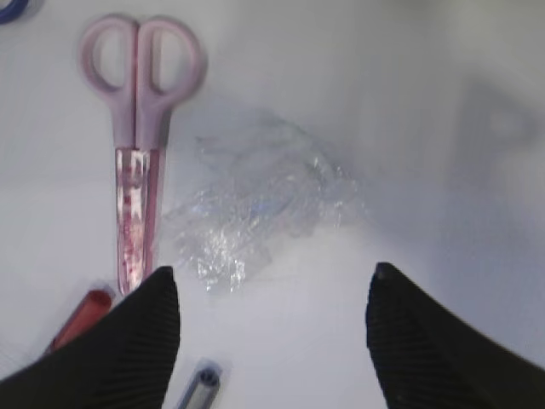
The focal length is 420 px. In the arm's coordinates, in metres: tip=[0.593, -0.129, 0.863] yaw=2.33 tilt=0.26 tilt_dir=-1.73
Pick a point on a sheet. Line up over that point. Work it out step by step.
Sheet: at (265, 214)
Where the gripper would land: (290, 212)
Error right in the picture ≈ -0.011 m
Error up in the picture ≈ 0.000 m
Picture right, in the arm's axes = (cos(yaw), sin(yaw)) = (cos(2.33), sin(2.33)) = (-0.688, 0.725)
Picture up, in the arm's axes = (-sin(yaw), cos(yaw)) = (-0.725, -0.688)
Move = error right × picture right + error up × picture up = -0.011 × (-0.688, 0.725) + 0.000 × (-0.725, -0.688) = (0.008, -0.008) m
Target = tip + move = (0.593, -0.129) + (0.008, -0.008) = (0.601, -0.137) m
Distance to move = √(0.008² + (-0.008)²) = 0.011 m
Lined up before the move (within 0.02 m)? 0.011 < 0.02, so yes
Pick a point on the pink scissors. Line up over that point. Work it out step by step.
Pink scissors: at (137, 170)
Where the gripper would land: (290, 212)
Error right in the picture ≈ -0.068 m
Error up in the picture ≈ 0.018 m
Picture right, in the arm's axes = (cos(yaw), sin(yaw)) = (cos(2.33), sin(2.33)) = (-0.688, 0.725)
Picture up, in the arm's axes = (-sin(yaw), cos(yaw)) = (-0.725, -0.688)
Move = error right × picture right + error up × picture up = -0.068 × (-0.688, 0.725) + 0.018 × (-0.725, -0.688) = (0.034, -0.062) m
Target = tip + move = (0.593, -0.129) + (0.034, -0.062) = (0.627, -0.191) m
Distance to move = √(0.034² + (-0.062)²) = 0.071 m
Lined up before the move (within 0.02 m)? 0.071 ≥ 0.02, so no
